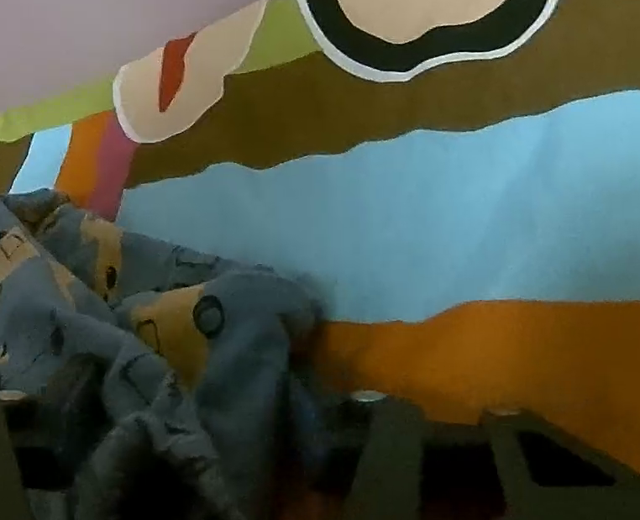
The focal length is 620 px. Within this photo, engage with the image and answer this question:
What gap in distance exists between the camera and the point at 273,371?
0.458ft

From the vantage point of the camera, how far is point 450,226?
0.17 m

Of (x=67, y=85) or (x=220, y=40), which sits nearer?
(x=220, y=40)

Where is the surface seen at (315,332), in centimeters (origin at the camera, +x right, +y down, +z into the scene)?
(-0.1, 1.9, 16.8)

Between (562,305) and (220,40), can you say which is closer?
(562,305)

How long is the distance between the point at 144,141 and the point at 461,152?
183 mm

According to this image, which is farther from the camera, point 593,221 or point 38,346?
point 38,346

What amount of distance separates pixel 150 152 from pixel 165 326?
0.17 metres

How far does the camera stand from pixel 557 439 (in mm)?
88

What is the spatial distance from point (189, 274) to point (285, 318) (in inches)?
2.04

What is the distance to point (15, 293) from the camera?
0.19m

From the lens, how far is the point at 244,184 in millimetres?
232

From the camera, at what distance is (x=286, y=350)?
0.15 meters

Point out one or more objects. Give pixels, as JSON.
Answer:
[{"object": "pants", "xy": [115, 314]}]

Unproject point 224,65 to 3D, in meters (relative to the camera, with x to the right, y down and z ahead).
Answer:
(-0.046, -0.097, 0.303)

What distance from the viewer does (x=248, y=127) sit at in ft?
0.86

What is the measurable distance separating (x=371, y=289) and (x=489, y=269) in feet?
0.11

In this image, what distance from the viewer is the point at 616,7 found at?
0.18m
